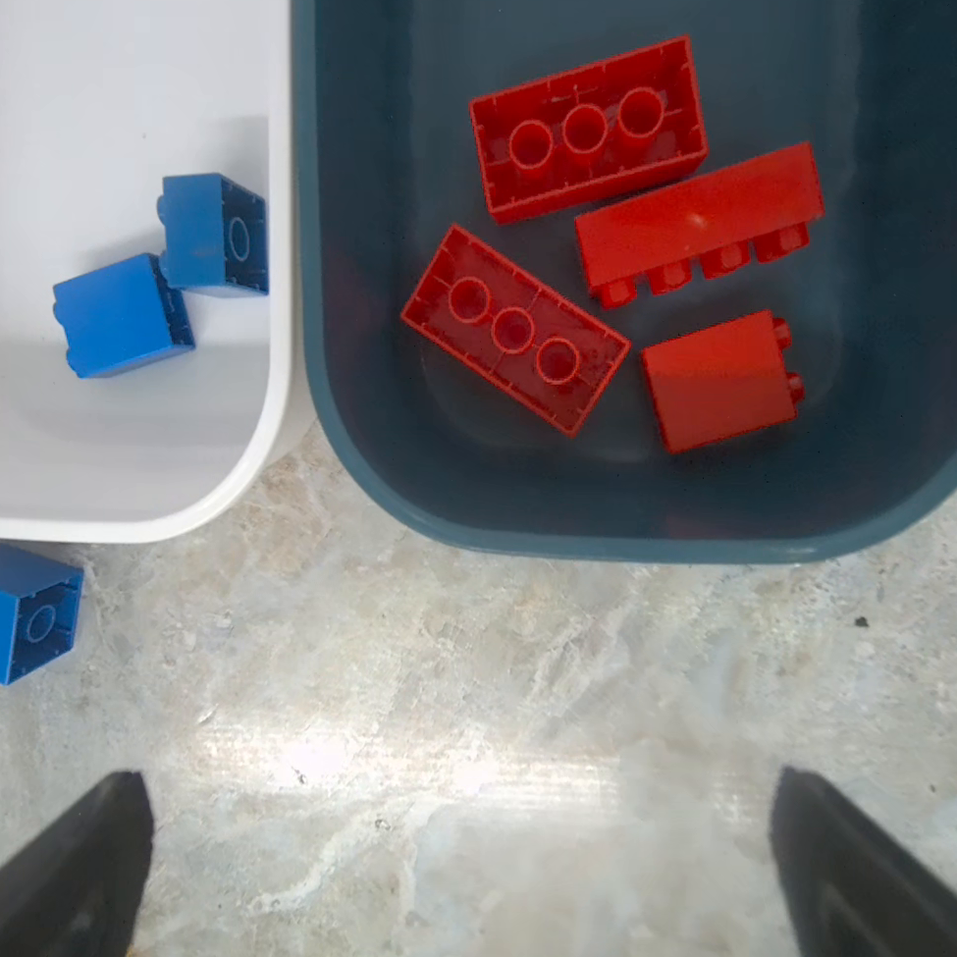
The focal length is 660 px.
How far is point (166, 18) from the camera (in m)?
0.23
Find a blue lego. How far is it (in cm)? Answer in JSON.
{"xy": [213, 214], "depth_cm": 20.2}
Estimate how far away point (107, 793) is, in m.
0.09
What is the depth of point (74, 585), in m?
0.26
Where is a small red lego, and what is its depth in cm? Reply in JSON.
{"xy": [723, 390], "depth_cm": 19.9}
